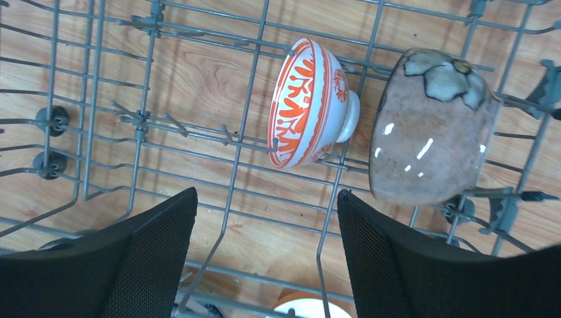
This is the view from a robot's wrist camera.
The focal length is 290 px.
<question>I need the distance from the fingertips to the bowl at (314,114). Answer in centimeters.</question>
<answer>8.0 cm</answer>
